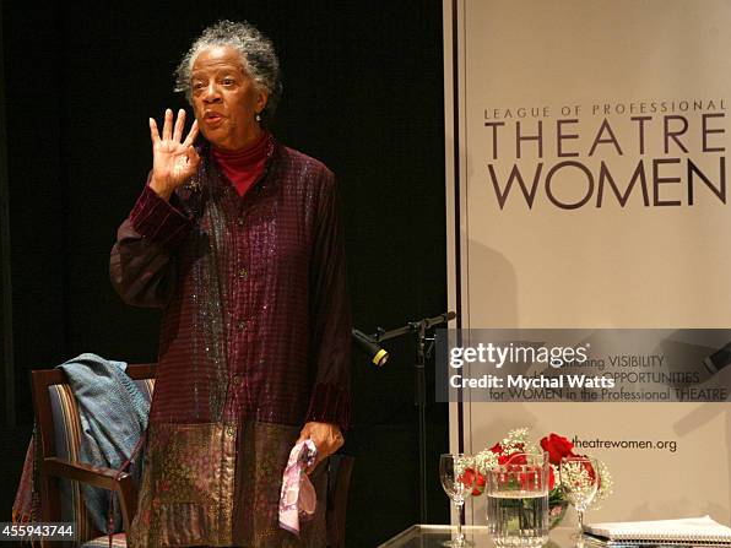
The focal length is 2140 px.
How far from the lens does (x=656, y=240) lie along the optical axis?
26.0 ft

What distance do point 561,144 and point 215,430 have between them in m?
4.01

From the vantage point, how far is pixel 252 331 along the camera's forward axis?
430cm

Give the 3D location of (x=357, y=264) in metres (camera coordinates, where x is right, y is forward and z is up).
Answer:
(-0.03, 8.52, 0.04)

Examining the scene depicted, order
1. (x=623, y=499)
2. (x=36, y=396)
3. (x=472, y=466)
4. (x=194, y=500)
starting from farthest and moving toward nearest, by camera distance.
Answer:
(x=623, y=499) → (x=36, y=396) → (x=472, y=466) → (x=194, y=500)

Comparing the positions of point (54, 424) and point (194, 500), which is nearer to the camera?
point (194, 500)

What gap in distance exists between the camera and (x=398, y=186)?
334 inches

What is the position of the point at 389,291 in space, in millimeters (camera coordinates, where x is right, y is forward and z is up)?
(94, 8445, -68)

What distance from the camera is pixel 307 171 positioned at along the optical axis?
4.55 m

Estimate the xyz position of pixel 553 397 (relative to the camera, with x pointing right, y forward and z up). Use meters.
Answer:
(0.70, 8.02, -0.46)

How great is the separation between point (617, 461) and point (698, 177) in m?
1.09

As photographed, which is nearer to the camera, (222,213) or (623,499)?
(222,213)

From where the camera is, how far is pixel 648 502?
7.87 meters

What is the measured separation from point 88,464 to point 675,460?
7.72ft

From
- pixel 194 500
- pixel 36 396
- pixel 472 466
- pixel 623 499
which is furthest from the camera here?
pixel 623 499

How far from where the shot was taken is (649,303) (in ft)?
26.0

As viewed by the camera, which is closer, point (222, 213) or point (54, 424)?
point (222, 213)

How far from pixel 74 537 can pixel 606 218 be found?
8.46ft

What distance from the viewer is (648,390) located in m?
7.89

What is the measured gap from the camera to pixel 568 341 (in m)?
8.01

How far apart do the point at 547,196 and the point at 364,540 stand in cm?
148

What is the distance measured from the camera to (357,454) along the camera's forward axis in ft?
26.7

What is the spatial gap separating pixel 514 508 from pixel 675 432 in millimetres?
3381
